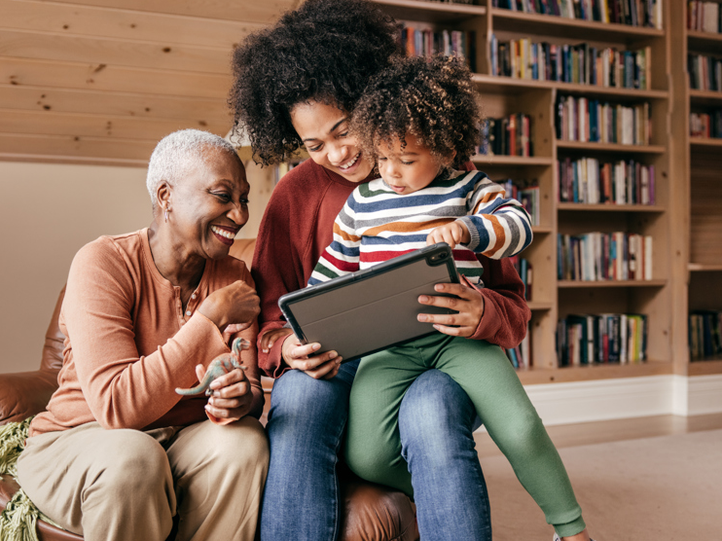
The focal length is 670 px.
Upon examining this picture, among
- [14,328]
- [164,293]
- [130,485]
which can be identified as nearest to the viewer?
[130,485]

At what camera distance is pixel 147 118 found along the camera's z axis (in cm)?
301

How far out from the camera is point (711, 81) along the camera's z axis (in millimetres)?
3750

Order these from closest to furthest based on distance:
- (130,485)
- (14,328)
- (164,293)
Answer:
1. (130,485)
2. (164,293)
3. (14,328)

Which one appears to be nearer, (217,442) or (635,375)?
(217,442)

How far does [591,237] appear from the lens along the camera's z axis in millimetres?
3542

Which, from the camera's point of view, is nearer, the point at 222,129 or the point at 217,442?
the point at 217,442

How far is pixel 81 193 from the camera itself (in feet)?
10.5

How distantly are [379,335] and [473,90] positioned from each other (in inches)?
21.3

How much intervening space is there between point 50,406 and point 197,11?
1.73 meters

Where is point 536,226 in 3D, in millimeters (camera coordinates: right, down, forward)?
(870, -219, 3363)

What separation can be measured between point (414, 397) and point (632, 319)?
2.83m

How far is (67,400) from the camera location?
1.27 metres

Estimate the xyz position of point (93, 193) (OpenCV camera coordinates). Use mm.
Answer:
(-1282, -371, 3231)

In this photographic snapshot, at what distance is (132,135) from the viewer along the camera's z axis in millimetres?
3106

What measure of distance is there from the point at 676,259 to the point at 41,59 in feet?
10.3

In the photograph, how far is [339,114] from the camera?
4.86 ft

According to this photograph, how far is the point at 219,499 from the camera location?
3.66 feet

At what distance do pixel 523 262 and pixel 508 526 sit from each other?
5.46 ft

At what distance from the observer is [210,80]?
2862 mm

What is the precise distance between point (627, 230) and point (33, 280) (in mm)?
3120

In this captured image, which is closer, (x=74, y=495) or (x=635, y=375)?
(x=74, y=495)

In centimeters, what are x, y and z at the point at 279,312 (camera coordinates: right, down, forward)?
(-18, 9, 147)
